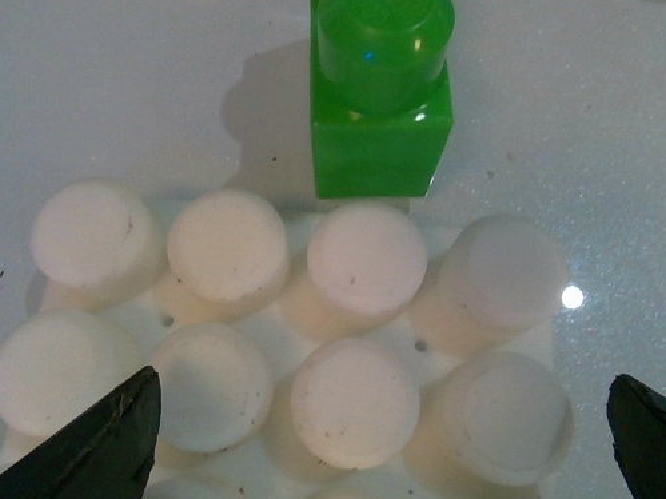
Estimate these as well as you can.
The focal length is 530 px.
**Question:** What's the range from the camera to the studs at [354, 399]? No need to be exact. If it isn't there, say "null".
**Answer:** 111 millimeters.

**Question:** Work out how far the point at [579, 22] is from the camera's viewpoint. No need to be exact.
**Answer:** 189 millimeters.

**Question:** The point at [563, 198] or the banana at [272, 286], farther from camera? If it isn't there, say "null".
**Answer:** null

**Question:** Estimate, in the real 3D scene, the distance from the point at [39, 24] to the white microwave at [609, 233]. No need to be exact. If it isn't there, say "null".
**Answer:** null

